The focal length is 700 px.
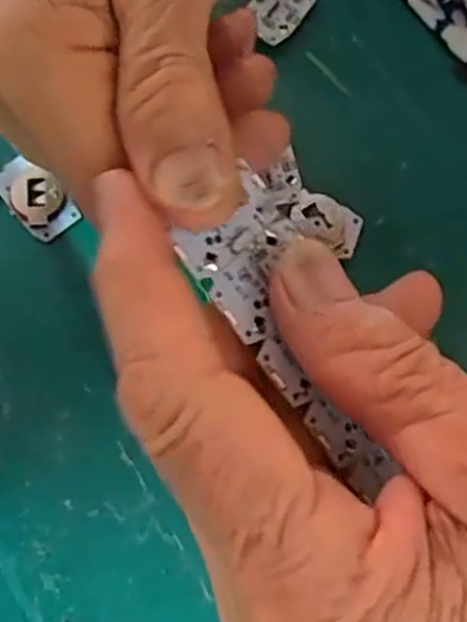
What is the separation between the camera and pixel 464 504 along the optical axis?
12.9 cm

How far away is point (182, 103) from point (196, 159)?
0.039 ft

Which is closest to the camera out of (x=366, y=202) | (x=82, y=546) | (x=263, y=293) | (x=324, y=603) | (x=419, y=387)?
(x=324, y=603)

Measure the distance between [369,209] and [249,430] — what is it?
5.05 inches

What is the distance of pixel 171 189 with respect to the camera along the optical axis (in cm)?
14.1

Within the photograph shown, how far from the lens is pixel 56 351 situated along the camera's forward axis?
0.22 metres

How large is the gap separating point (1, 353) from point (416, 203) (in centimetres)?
14.1

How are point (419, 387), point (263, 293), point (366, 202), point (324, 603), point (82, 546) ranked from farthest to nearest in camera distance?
point (366, 202), point (82, 546), point (263, 293), point (419, 387), point (324, 603)

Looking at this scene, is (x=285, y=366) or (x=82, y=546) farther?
(x=82, y=546)

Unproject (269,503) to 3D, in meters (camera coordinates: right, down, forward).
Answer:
(0.005, 0.031, 0.118)

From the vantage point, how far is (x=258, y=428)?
124mm

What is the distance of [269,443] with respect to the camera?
12.3 centimetres

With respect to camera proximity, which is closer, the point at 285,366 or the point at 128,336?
the point at 128,336

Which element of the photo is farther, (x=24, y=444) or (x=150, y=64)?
(x=24, y=444)

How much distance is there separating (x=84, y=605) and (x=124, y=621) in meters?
0.01

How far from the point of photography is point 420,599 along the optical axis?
11.5cm

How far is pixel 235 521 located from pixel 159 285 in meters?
0.04

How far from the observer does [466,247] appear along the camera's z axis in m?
0.23

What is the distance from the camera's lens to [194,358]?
0.415 ft

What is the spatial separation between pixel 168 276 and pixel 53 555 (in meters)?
0.11

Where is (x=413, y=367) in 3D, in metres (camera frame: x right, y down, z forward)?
(0.034, 0.010, 0.140)

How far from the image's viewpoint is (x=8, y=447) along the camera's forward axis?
0.21m

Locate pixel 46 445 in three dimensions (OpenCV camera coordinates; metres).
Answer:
(-0.056, 0.040, 0.211)
